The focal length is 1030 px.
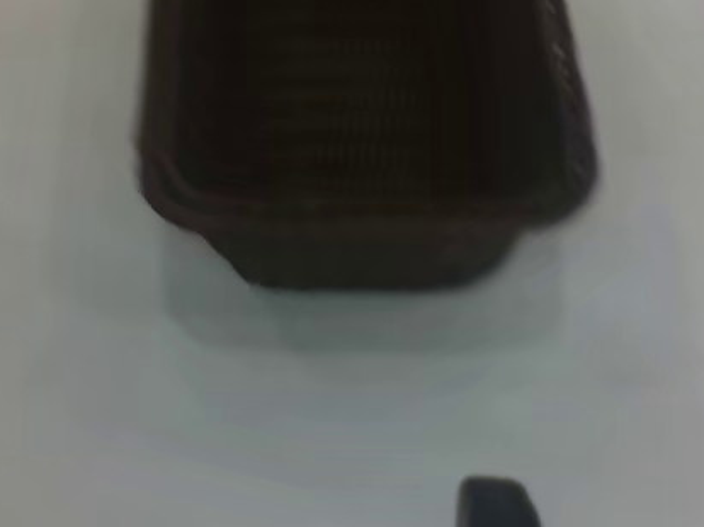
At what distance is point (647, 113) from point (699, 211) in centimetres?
7.1

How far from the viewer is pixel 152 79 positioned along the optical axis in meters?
0.462

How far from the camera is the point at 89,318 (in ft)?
1.651

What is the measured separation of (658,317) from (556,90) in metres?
0.136

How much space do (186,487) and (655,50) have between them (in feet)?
1.242

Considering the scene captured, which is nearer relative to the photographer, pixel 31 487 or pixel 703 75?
pixel 31 487

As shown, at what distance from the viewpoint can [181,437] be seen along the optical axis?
0.471 meters

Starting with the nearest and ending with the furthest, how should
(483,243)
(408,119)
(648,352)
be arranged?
(483,243)
(648,352)
(408,119)

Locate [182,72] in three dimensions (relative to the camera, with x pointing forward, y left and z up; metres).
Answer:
(0.475, 0.078, 0.088)

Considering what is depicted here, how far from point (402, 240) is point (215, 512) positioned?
0.146 metres

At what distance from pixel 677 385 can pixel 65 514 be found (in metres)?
0.289

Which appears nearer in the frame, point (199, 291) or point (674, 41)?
point (199, 291)

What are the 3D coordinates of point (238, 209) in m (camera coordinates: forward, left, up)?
(0.419, 0.046, 0.022)

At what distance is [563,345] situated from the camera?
19.98 inches

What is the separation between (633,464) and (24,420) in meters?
0.279

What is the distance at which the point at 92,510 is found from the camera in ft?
1.474

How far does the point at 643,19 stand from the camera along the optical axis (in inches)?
25.23

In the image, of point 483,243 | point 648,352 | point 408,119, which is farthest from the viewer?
point 408,119

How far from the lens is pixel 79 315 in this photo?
504mm

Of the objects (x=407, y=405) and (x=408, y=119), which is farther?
(x=408, y=119)

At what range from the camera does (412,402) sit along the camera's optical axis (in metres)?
0.486

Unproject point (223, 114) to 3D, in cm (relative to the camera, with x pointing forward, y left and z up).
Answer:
(54.0, 6.7, 7.8)

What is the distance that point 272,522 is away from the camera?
0.450 metres
